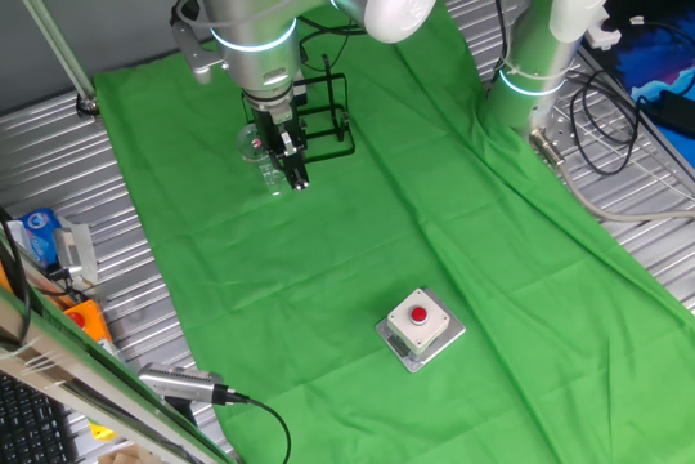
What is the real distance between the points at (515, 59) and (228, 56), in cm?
54.1
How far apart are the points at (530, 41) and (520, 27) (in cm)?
3.1
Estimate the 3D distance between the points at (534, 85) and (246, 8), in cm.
59.9
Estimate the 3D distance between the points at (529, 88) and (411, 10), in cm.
49.4
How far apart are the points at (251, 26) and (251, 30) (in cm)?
0.5
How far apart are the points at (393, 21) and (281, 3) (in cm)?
12.5
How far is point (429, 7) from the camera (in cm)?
64.9
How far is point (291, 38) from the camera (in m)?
0.714
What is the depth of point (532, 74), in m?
1.033
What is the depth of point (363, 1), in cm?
61.6
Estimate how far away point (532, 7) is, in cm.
94.2
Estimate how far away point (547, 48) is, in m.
0.978
